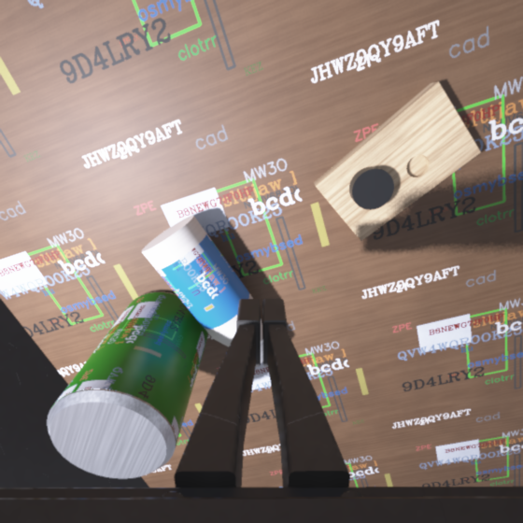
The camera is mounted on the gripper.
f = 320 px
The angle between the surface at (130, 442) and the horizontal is 0 deg.
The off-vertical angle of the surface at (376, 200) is 90 deg.
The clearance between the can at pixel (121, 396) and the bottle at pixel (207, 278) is 0.7 cm.
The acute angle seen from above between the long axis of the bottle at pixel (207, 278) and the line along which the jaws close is 59 deg.
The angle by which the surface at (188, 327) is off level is 90 deg.
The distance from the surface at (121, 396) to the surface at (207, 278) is 8.4 cm.
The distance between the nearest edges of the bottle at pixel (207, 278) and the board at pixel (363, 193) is 8.1 cm.
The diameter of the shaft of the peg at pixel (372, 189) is 2.6 cm.
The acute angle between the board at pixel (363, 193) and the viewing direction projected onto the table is 44 deg.
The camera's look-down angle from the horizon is 65 deg.
